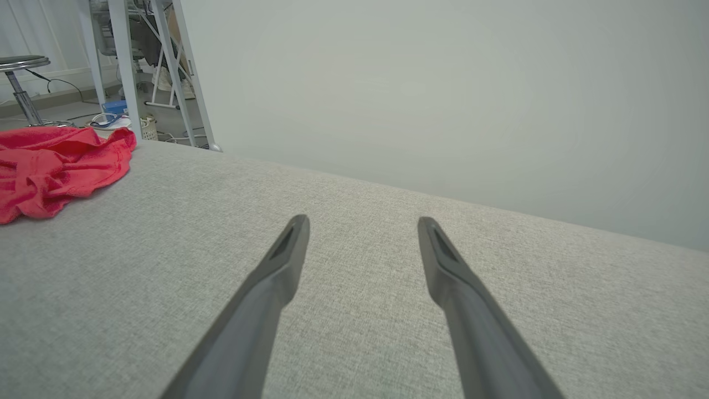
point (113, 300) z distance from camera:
16.8 centimetres
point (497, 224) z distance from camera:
26.6 centimetres
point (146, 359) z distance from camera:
13.9 centimetres
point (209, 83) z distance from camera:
65.8 centimetres
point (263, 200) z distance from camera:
27.8 centimetres
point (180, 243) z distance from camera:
21.7 centimetres
